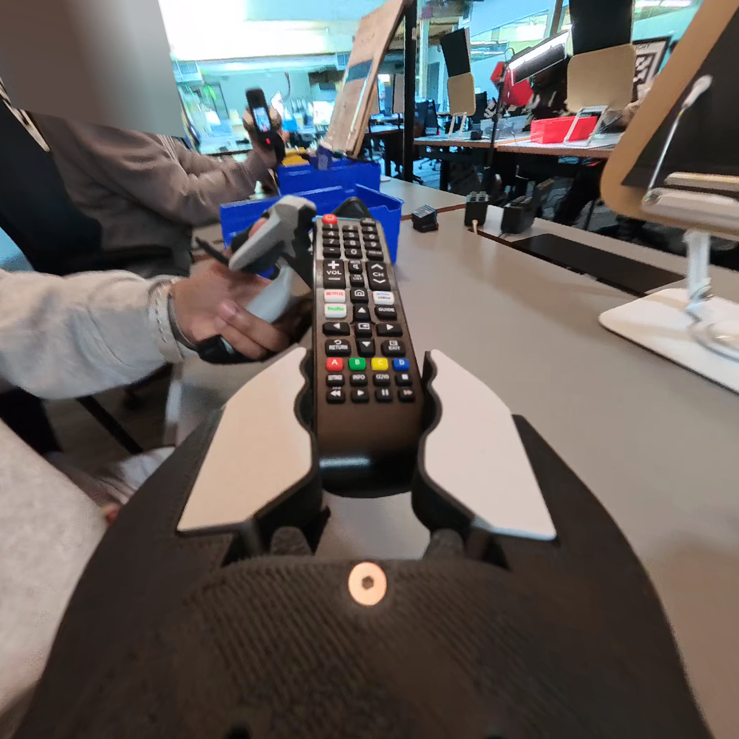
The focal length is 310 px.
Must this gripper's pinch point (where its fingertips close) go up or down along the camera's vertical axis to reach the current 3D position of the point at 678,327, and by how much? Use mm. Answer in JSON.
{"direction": "up", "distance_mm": 41}

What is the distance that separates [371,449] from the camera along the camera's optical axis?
106mm

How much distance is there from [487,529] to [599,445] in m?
0.249

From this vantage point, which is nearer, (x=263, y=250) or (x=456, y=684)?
(x=456, y=684)

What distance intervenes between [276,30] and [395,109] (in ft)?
9.574

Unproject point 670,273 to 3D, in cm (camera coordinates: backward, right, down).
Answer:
(-46.3, 44.9, -14.4)

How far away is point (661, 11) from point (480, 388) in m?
6.463

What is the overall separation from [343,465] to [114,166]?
1.024 m

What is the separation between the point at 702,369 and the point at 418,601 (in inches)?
15.89

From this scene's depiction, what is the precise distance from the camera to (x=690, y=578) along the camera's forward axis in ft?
0.587

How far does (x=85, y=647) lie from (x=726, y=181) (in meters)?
0.422

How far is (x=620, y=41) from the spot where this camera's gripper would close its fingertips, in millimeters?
2133

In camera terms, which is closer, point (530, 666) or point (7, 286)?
point (530, 666)

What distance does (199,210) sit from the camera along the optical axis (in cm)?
84.5

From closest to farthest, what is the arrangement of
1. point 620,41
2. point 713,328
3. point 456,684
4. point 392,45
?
1. point 456,684
2. point 713,328
3. point 620,41
4. point 392,45

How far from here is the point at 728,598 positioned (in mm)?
171

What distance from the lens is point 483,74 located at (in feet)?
15.827

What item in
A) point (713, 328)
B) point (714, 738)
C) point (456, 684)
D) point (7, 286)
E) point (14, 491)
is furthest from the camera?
point (713, 328)

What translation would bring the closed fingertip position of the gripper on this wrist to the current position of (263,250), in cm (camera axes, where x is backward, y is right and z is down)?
(-6.1, -7.1, -7.2)

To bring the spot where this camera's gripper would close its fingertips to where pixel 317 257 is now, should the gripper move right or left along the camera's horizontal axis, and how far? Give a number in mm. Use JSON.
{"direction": "left", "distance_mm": 29}

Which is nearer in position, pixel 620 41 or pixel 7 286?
pixel 7 286

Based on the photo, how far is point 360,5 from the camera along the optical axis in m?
4.728

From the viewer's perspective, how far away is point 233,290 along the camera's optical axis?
264 mm

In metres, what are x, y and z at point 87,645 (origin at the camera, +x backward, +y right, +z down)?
(-0.046, -0.042, 0.041)

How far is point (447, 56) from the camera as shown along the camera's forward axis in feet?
7.166

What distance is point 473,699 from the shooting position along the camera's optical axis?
4.0cm

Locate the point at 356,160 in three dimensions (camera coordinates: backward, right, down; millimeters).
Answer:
(-935, -40, -631)
